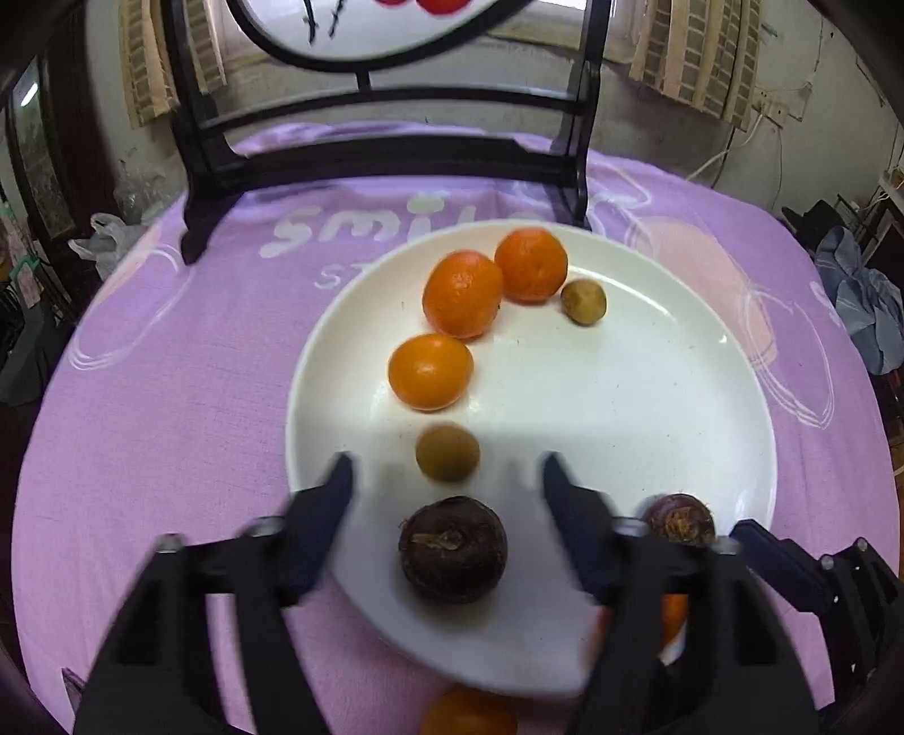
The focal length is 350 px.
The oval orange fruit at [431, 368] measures 3.6cm across.
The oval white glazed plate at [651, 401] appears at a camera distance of 17.3cm.
